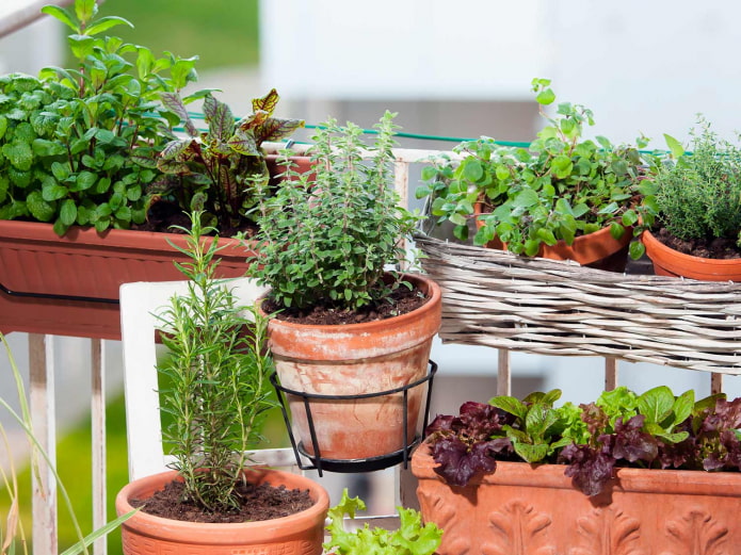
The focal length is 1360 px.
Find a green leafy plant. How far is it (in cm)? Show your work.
Position in the image: (212, 377)
Edge pixels: (197, 213), (216, 509)
Span in the image = √((216 − 197)² + (509 − 213)²) = 297 px
Real span ≈ 29.7 cm
Distance = focal length × real span ÷ span in the image = 1360 × 29.7 ÷ 297 = 136.0 cm
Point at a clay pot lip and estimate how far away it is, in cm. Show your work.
Position in the image: (224, 528)
Edge pixels: (119, 513), (328, 507)
Span in the image = √((328 − 119)² + (513 − 507)²) = 209 px
Real span ≈ 19.9 cm
Distance = focal length × real span ÷ span in the image = 1360 × 19.9 ÷ 209 = 129.5 cm
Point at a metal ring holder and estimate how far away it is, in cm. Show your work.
Position in the image: (353, 462)
Edge pixels: (289, 437), (428, 418)
Span in the image = √((428 − 289)² + (437 − 418)²) = 140 px
Real span ≈ 15.1 cm
Distance = focal length × real span ÷ span in the image = 1360 × 15.1 ÷ 140 = 146.7 cm
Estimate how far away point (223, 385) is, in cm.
135.0
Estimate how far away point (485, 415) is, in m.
1.46
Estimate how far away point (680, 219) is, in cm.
150.5
